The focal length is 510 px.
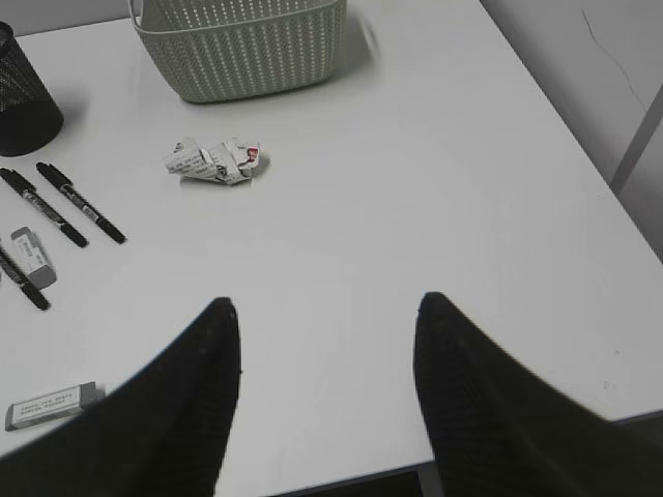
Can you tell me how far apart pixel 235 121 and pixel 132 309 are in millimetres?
208

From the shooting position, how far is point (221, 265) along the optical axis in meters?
0.39

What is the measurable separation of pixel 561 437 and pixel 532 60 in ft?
1.72

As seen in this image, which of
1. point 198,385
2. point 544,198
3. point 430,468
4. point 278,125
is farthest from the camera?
point 278,125

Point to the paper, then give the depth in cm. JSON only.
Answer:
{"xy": [214, 161], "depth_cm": 43.3}

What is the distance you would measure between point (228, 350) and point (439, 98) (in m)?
0.43

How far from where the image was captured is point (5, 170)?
0.46m

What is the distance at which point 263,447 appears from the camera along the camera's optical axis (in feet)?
1.02

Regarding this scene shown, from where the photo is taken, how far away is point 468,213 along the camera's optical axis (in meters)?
0.40

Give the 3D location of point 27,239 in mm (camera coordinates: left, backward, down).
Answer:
(245, -411, 8)

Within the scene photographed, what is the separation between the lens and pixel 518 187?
415 mm

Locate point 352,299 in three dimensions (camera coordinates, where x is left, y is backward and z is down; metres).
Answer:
(-0.014, -0.366, 0.050)

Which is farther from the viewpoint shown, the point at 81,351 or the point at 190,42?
the point at 190,42

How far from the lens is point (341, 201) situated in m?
0.42

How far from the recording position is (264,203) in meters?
0.43

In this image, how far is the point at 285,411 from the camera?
0.32 m

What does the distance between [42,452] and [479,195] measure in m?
0.39

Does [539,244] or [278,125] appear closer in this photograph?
[539,244]
